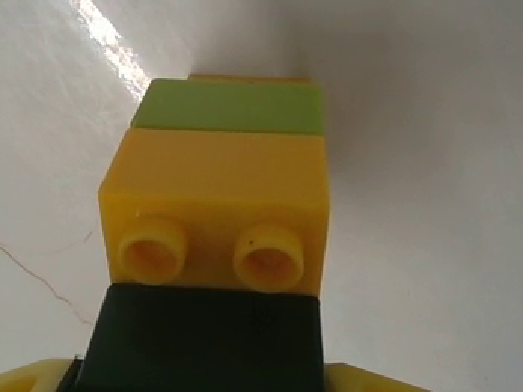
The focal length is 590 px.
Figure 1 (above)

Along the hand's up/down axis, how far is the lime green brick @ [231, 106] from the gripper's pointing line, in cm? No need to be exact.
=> up: 3
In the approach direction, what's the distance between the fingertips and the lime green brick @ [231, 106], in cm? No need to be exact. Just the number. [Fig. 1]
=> 4
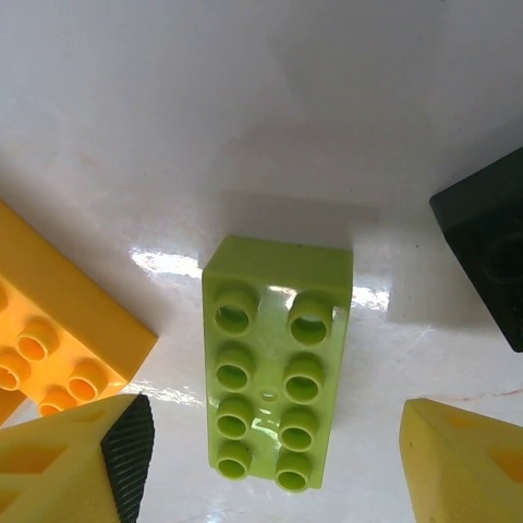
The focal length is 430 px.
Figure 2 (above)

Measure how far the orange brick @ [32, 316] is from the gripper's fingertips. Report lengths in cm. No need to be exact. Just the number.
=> 6
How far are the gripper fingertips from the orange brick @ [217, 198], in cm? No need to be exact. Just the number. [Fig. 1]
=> 3
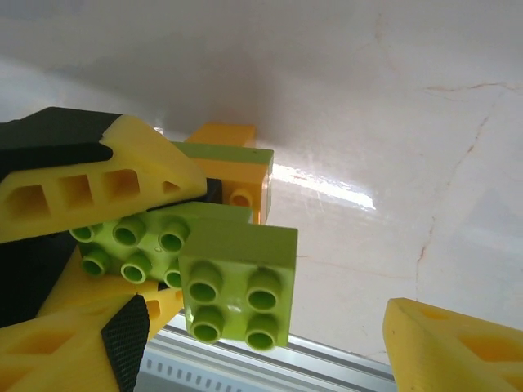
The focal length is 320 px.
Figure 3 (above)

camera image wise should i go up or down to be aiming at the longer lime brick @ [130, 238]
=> up
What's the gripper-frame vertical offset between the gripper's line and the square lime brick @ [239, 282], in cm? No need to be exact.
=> up: 1
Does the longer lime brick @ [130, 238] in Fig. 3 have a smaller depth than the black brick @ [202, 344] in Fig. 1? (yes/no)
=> No
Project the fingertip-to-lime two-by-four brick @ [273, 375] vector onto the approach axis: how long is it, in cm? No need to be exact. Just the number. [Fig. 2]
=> 1
